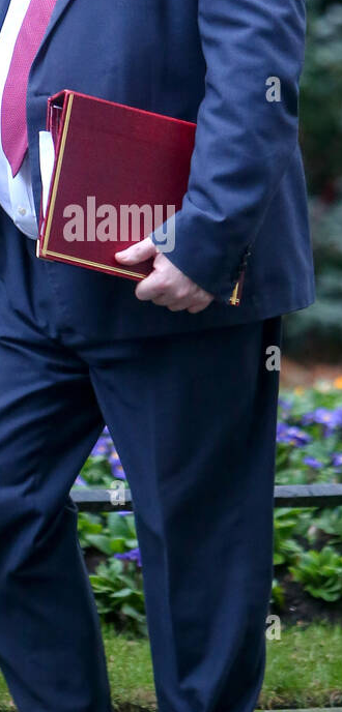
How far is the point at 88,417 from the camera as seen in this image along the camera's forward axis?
7752mm

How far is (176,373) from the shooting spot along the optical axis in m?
7.41

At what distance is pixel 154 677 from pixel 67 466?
0.42m

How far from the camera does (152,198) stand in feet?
23.5

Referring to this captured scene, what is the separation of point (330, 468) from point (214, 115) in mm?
4586

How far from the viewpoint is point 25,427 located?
7.54m

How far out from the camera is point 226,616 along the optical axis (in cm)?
750

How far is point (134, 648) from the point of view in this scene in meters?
9.39

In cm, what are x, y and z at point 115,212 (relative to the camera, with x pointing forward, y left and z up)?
(707, 9, 24)

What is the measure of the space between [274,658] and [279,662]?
7cm

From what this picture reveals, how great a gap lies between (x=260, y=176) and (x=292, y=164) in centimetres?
42

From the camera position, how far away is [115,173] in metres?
7.04

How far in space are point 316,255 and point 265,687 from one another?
34.7ft

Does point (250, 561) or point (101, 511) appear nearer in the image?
point (250, 561)

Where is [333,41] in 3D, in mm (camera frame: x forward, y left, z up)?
(19798, -765, 1483)

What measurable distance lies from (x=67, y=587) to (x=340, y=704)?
1449mm

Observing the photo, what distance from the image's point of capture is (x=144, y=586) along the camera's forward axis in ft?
25.0

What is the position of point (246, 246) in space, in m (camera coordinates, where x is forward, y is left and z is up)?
(7.09, -0.13, 0.18)

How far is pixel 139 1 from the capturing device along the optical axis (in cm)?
726

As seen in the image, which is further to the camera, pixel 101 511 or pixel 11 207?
pixel 101 511

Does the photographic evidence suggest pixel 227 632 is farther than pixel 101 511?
No
